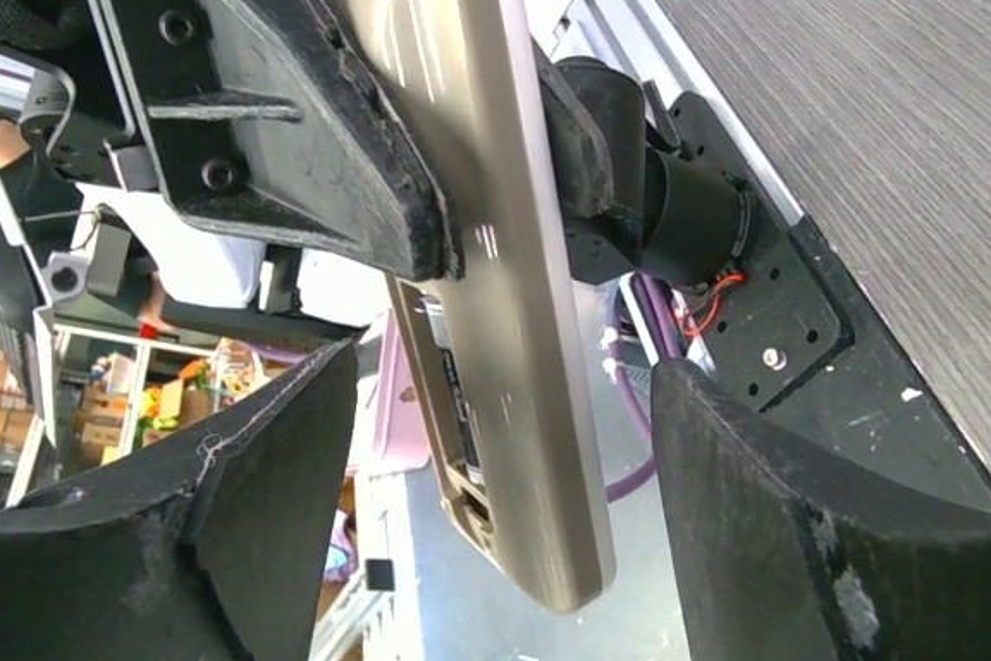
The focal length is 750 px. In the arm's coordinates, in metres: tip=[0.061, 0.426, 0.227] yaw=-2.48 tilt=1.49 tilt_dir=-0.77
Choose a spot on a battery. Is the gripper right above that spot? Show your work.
Battery: at (432, 305)
Where the gripper would land: (499, 367)
Offset right in the image ≈ 0.009 m (measured parallel to the ground, though from here the point appears left of the landing spot)
Offset up in the image ≈ 0.004 m
Image right, in the arm's axes = (cos(yaw), sin(yaw)) = (cos(-2.48), sin(-2.48)) = (-0.789, -0.614)
Image up, in the arm's axes = (-sin(yaw), cos(yaw)) = (0.614, -0.789)
Move = offset right × image right + offset up × image up = 0.009 × (-0.789, -0.614) + 0.004 × (0.614, -0.789) = (-0.005, -0.009) m
Target = tip + move = (0.061, 0.426) + (-0.005, -0.009) = (0.056, 0.417) m
Distance to move = √((-0.005)² + (-0.009)²) = 0.010 m
Lined up (within 0.02 m)? 0.010 < 0.02, so yes
